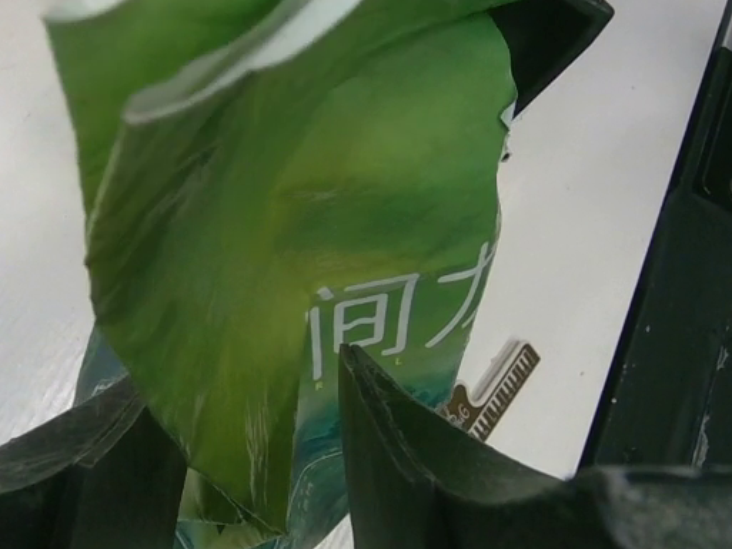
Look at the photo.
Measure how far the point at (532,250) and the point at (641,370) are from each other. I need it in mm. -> 102
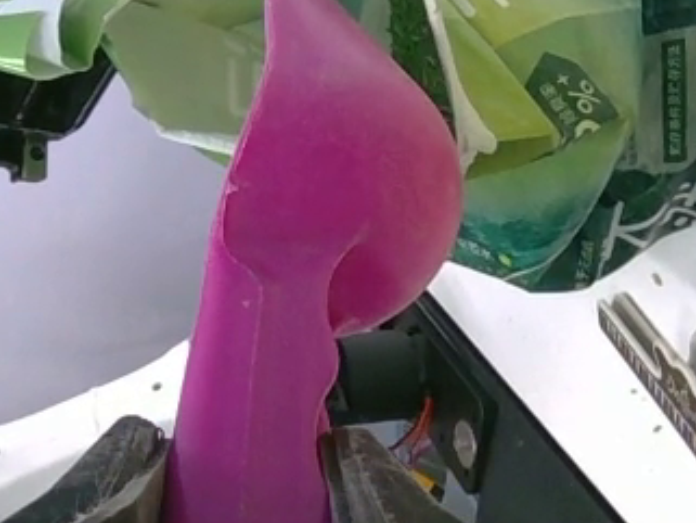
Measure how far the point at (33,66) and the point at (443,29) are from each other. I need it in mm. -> 108
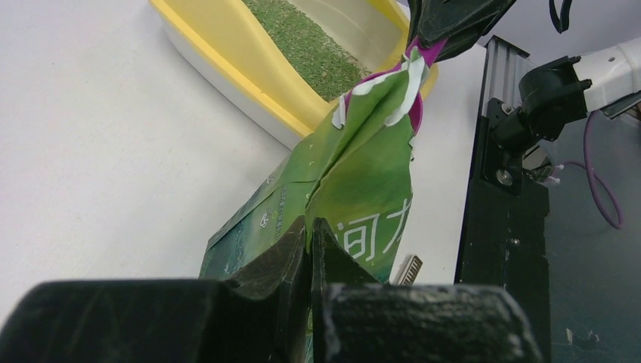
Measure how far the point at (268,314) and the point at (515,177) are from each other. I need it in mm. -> 569
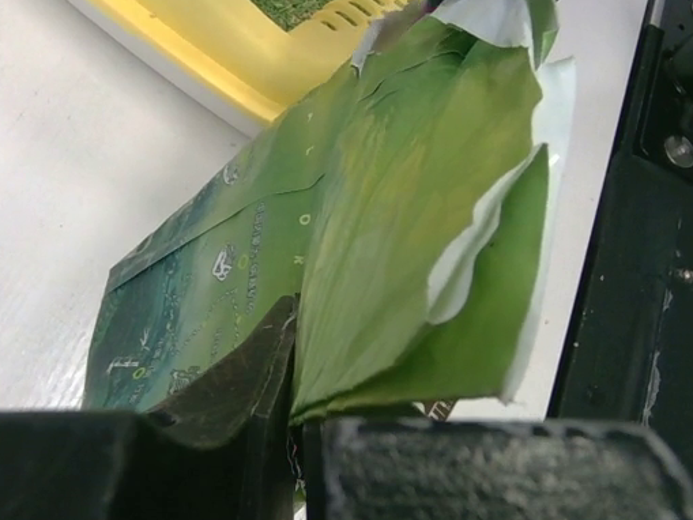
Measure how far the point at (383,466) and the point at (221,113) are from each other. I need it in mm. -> 343
